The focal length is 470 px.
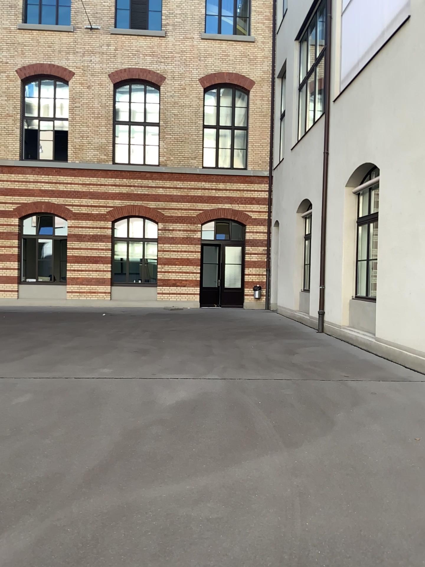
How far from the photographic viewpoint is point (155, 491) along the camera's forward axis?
9.47ft

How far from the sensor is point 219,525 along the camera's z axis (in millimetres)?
2535

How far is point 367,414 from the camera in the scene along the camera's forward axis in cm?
449

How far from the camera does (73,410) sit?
4.42 m

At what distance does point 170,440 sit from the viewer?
3.72 meters

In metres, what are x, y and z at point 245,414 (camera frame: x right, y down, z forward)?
(0.30, 1.23, 4.41)

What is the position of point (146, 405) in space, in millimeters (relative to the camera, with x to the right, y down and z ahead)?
(-657, 1205, 4613)

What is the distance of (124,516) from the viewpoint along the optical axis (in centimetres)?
261

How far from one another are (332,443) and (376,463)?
429mm

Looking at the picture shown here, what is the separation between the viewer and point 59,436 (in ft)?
12.4

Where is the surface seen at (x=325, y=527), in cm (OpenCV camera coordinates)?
(60, 131, 252)

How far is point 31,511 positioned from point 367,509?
1.90 meters

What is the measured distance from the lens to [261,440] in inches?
148

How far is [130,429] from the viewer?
3953 mm

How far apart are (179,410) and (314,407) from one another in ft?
4.34
